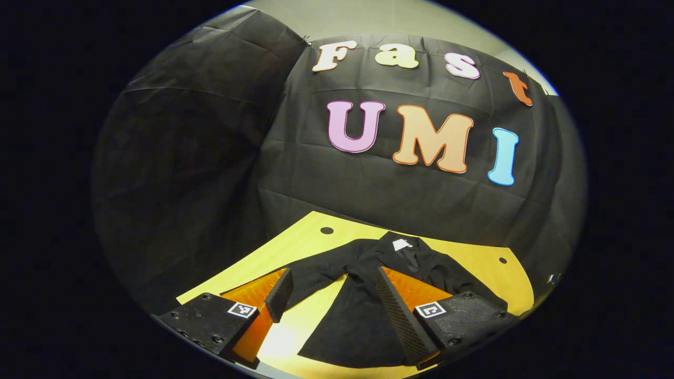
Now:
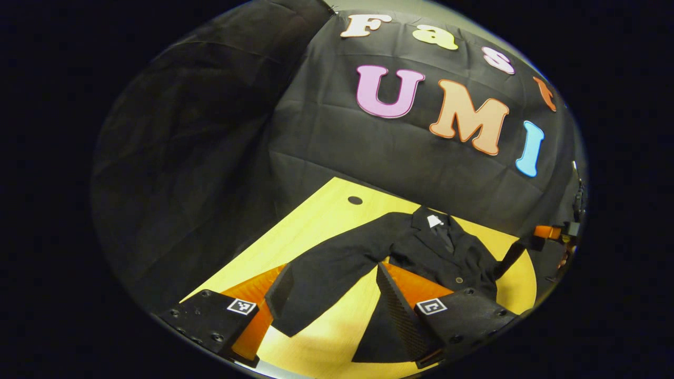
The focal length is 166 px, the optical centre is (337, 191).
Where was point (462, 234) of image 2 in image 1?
[430, 254]
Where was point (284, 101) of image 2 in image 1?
[268, 142]
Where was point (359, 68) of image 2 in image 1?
[328, 105]
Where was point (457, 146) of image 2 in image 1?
[423, 170]
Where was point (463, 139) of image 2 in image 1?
[427, 162]
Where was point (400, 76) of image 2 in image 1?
[364, 108]
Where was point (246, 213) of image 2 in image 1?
[240, 242]
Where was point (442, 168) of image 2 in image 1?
[410, 193]
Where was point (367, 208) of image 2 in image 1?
[337, 237]
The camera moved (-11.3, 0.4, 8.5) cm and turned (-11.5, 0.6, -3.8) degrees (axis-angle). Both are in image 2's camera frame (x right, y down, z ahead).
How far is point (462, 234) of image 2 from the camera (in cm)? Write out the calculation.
Same point in image 1: (430, 254)
Lens distortion: too large to triangulate
Depth by eye ≈ 39.5 cm
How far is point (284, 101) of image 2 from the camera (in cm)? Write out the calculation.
Same point in image 1: (268, 142)
Lens distortion: too large to triangulate
Depth by eye ≈ 71.3 cm
